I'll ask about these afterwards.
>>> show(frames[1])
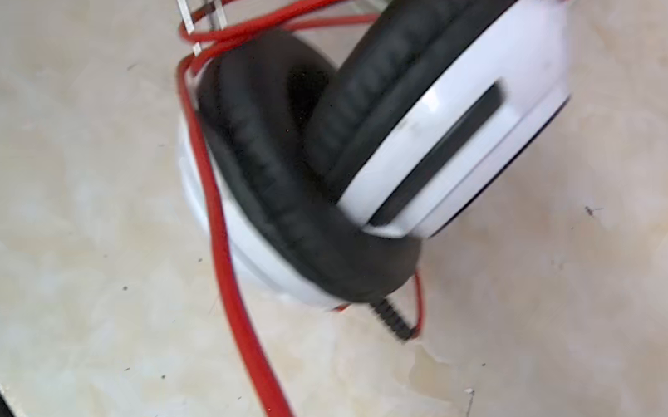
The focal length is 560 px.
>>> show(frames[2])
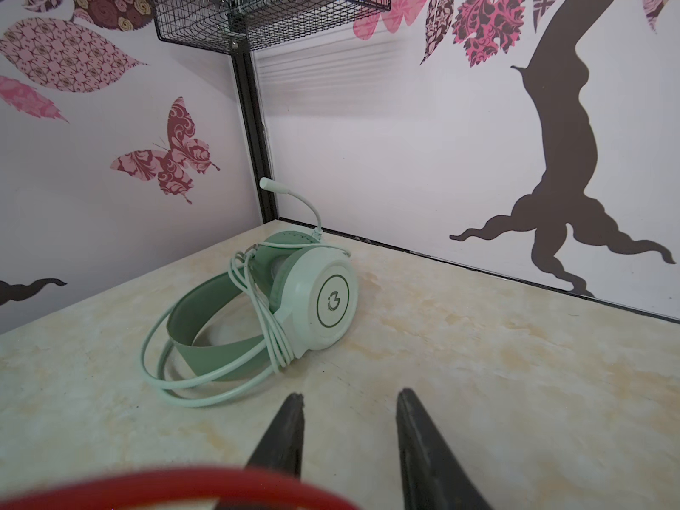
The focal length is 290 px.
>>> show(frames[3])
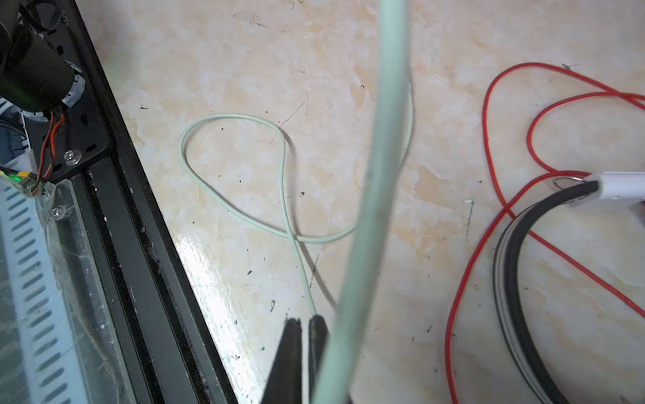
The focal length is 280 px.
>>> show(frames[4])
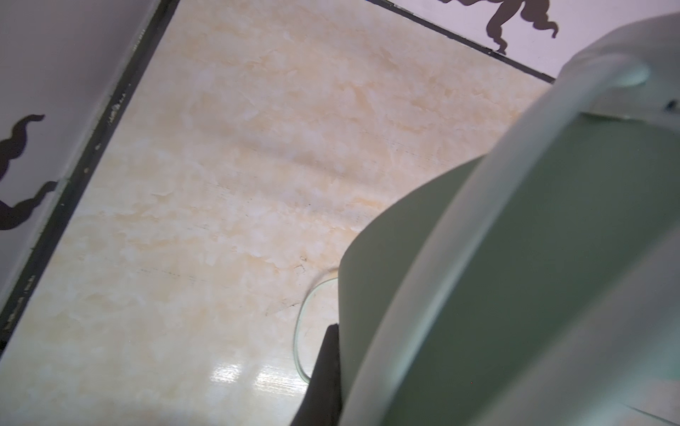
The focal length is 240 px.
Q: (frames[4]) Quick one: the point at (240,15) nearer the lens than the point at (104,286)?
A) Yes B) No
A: B
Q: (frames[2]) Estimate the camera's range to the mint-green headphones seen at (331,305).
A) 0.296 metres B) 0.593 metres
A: A
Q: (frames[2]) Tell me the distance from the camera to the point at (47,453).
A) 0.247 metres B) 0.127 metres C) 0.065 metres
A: A
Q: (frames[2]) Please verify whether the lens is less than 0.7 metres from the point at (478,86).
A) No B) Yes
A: B
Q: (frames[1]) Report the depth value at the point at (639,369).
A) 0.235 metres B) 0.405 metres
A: B
